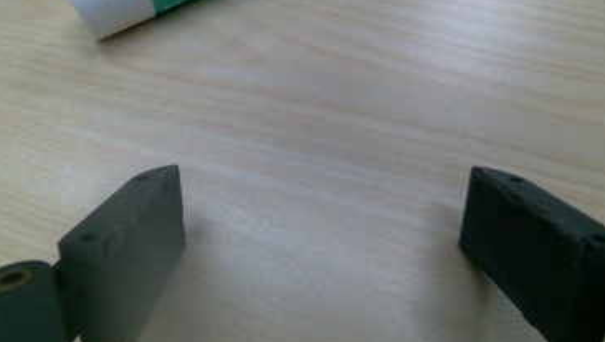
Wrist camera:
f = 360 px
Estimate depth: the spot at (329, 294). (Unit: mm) Around 98mm.
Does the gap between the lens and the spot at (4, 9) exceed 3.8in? Yes.
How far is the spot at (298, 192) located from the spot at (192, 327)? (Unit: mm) Around 48mm.
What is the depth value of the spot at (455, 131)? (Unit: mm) Around 124mm.
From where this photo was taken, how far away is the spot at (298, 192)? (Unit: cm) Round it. Around 11cm.
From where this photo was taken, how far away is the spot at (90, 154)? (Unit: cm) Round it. Around 12cm.
